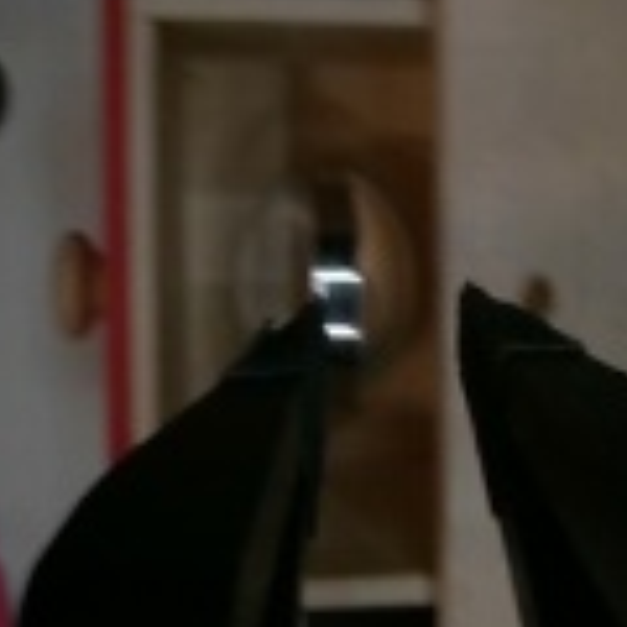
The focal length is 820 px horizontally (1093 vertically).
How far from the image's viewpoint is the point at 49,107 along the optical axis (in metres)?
0.285

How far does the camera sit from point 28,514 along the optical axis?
29.3 cm

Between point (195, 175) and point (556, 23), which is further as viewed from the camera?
point (195, 175)

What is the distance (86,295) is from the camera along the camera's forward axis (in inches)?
9.15

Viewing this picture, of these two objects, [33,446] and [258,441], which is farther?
[33,446]

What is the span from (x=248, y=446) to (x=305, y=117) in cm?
20.5

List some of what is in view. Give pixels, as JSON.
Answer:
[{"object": "metal cutter", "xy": [337, 263]}]

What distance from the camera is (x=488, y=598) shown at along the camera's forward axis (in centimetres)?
20.6

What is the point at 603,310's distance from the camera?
195mm

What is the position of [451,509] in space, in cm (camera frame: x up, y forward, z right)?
(-3.6, 20.2, 3.4)

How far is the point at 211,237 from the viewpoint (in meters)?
0.293

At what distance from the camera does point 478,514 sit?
20.3 centimetres

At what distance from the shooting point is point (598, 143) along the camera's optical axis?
192mm

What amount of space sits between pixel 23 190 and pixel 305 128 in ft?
0.326

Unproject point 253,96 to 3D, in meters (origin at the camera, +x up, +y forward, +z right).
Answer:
(0.057, 0.287, -0.021)

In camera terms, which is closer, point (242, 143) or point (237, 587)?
point (237, 587)

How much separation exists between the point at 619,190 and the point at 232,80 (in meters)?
0.143
